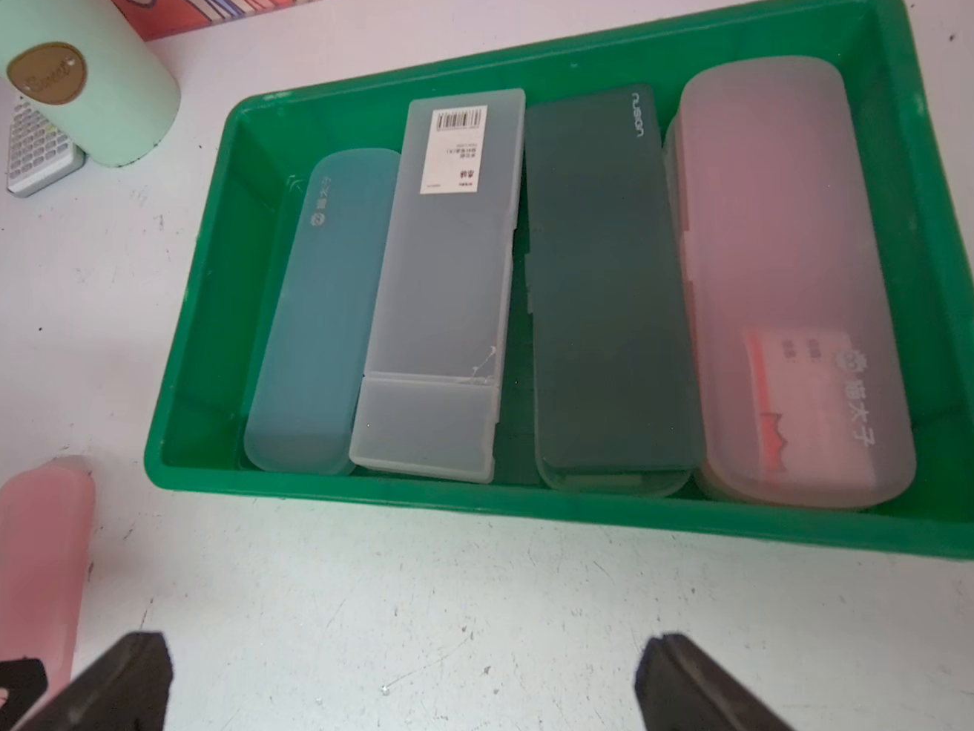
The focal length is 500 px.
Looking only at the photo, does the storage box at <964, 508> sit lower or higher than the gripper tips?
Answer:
higher
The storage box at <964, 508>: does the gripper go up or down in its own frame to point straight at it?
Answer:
down
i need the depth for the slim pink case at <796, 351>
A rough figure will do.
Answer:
22 cm
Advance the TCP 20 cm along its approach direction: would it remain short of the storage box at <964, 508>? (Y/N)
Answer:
N
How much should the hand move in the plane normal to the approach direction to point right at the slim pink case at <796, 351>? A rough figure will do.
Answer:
right 16 cm; up 0 cm
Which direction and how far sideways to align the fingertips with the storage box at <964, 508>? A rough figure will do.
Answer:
right 20 cm
